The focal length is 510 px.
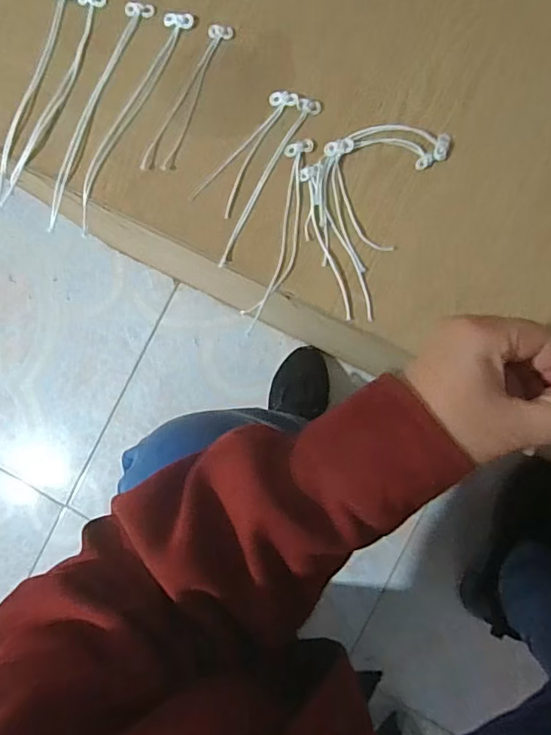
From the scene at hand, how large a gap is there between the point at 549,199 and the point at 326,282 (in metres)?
0.17

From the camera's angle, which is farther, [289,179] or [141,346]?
[141,346]

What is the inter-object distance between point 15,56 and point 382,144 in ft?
1.09

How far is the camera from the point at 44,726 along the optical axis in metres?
0.18

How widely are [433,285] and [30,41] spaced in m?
0.41

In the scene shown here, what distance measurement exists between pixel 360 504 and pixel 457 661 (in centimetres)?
63.2

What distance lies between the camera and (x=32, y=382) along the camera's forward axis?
0.85 metres

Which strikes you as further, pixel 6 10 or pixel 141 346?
pixel 141 346

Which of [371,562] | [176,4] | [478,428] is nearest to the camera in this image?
[478,428]

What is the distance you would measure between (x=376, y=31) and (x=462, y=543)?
0.65 m

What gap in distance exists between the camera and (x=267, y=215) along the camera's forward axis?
1.318 ft

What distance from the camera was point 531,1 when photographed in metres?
0.38

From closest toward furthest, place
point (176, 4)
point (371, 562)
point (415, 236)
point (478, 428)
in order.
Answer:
point (478, 428)
point (415, 236)
point (176, 4)
point (371, 562)

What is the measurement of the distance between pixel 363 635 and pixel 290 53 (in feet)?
2.48

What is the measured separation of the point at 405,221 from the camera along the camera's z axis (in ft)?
1.26

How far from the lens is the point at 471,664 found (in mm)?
715

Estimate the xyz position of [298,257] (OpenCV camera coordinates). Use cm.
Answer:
(1.8, -8.6, 39.7)

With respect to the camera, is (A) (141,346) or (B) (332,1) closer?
(B) (332,1)

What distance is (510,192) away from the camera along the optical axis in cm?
37.6

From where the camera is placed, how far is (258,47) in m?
0.41

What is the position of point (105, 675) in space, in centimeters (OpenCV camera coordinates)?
(-7.0, 12.7, 20.9)

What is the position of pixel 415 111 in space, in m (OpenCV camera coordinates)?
(0.107, -0.196, 0.389)

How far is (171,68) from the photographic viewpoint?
1.377 ft
